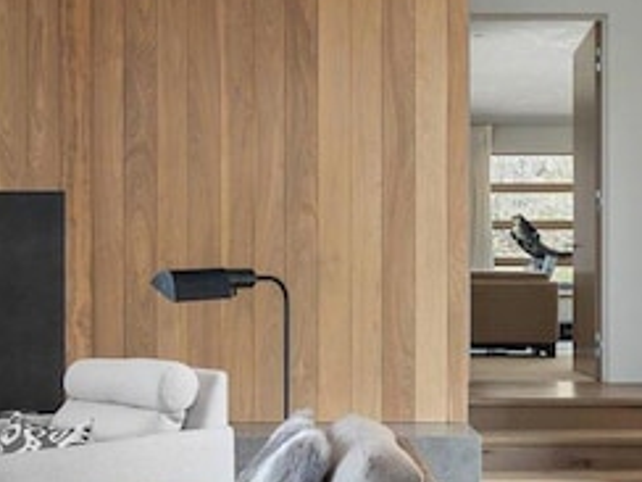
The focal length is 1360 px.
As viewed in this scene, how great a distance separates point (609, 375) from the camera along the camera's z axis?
8.16 m

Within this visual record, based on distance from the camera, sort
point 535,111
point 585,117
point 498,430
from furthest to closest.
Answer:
point 535,111, point 585,117, point 498,430

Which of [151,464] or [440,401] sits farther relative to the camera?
[440,401]

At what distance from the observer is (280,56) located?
18.6 feet

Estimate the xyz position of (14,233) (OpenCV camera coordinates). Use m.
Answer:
(-1.26, -0.03, 5.63)

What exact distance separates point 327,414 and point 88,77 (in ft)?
5.62

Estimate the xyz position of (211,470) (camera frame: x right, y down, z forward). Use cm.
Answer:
(-32, 66, 391)

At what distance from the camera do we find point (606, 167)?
821cm

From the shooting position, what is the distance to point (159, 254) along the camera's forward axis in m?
5.66

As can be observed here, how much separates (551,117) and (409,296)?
36.6 ft

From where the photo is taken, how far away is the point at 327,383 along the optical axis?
5.66 meters

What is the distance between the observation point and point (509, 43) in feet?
36.8

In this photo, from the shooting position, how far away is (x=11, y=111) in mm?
5661

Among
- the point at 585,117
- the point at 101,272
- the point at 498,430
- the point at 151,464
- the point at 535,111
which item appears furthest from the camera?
the point at 535,111

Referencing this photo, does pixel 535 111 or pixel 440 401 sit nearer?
pixel 440 401

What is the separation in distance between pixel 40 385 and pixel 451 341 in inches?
67.5

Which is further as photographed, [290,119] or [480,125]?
[480,125]

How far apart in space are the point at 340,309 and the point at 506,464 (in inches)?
50.5

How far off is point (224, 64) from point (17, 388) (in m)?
1.59

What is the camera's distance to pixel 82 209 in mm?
5665

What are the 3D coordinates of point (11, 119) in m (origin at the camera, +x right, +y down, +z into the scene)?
(-1.28, -0.50, 5.66)

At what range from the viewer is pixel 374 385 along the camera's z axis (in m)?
5.67

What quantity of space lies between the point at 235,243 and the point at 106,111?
0.76 m
